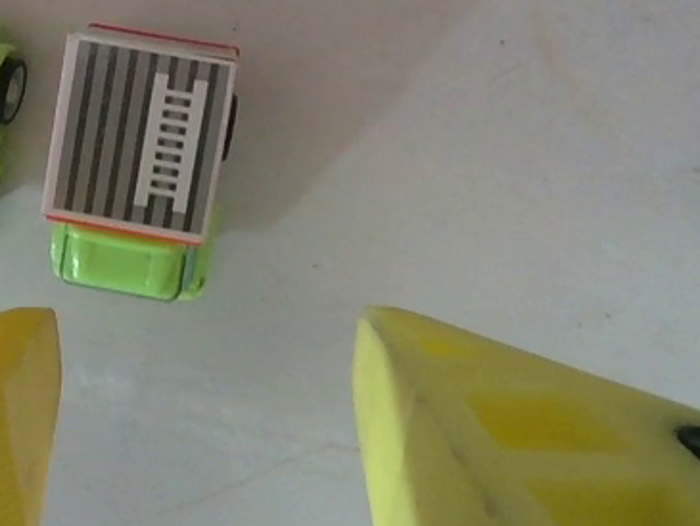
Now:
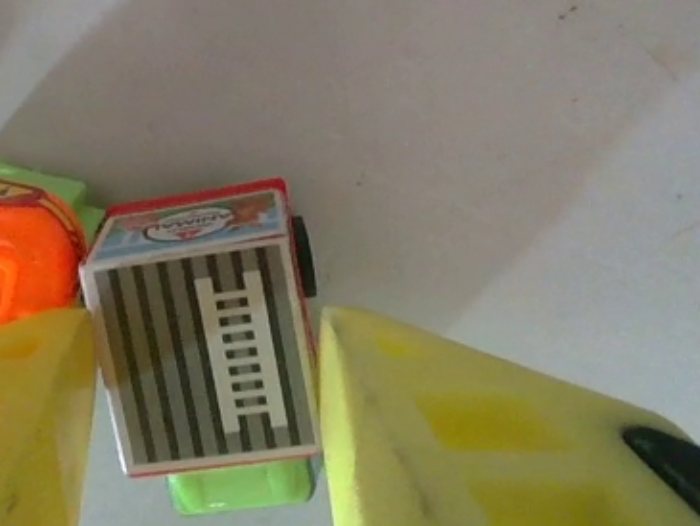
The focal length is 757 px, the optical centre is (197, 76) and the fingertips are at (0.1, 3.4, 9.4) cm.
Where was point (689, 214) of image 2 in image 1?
[510, 57]
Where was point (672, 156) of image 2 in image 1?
[495, 8]
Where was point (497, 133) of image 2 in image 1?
out of view
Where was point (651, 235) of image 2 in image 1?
[479, 74]
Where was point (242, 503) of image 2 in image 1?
[117, 284]
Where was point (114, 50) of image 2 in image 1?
out of view
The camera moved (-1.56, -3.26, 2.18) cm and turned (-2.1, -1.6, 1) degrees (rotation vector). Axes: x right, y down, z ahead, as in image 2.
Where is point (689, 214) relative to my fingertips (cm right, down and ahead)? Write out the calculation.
Match in image 1: (510, 57)
Lens distortion: small
Without the rotation = (510, 57) rotated by (2.1, 1.6, -1) degrees = (535, 23)
Shift in y = 23 - 214 = -191 px
Pixels from centre = 23 - 76 = -53 px
Depth = (focal length * move down - pixels from centre * move ahead) / shift = (757 * (-3.26) - (-53) * 2.18) / (-191) = (-2467.82 - (-115.54)) / (-191) = -2352.28 / (-191) = 12.3 cm
Right of the camera = (x - centre x) * depth / focal length = (689 - 197) * 12.3 / 757 = 8.0 cm
Down from the camera = (y - centre y) * depth / focal length = (214 - 76) * 12.3 / 757 = 2.2 cm
Offset = (right, down, depth) - fingertips = (8.0, 2.2, 12.3) - (0.1, 3.4, 9.4) = (7.9, -1.2, 2.9) cm
Would the fingertips close on that exact spot? no
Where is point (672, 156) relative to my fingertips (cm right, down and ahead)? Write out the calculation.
Match in image 1: (495, 8)
Lens distortion: small
Without the rotation = (495, 8) rotated by (2.1, 1.6, -1) degrees = (519, -26)
Shift in y = -26 - 156 = -182 px
Pixels from centre = -26 - 76 = -102 px
Depth = (focal length * move down - pixels from centre * move ahead) / shift = (757 * (-3.26) - (-102) * 2.18) / (-182) = (-2467.82 - (-222.36)) / (-182) = -2245.46 / (-182) = 12.3 cm
Right of the camera = (x - centre x) * depth / focal length = (672 - 197) * 12.3 / 757 = 7.7 cm
Down from the camera = (y - centre y) * depth / focal length = (156 - 76) * 12.3 / 757 = 1.3 cm
Offset = (right, down, depth) - fingertips = (7.7, 1.3, 12.3) - (0.1, 3.4, 9.4) = (7.6, -2.1, 2.9) cm
Would the fingertips close on that exact spot? no
